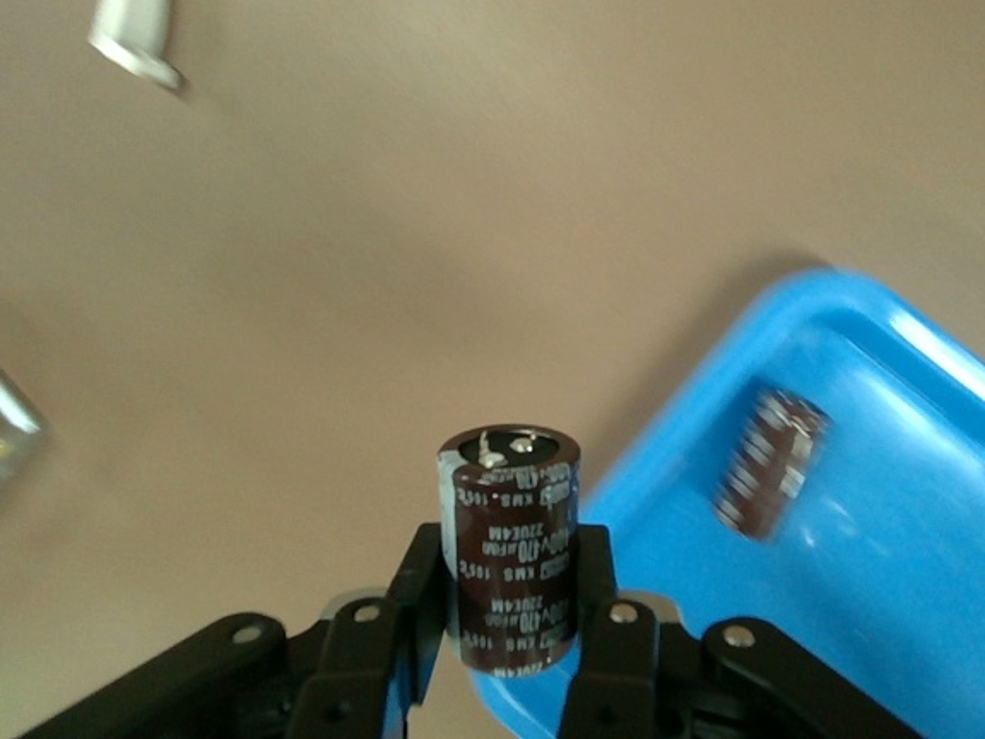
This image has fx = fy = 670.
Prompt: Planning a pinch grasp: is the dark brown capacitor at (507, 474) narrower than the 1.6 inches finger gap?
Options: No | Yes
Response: Yes

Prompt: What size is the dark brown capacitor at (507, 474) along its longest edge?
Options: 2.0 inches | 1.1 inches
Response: 2.0 inches

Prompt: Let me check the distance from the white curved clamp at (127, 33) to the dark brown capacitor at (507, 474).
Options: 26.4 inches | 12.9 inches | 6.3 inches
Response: 12.9 inches

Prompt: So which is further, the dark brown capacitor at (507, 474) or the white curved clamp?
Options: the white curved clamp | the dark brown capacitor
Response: the white curved clamp

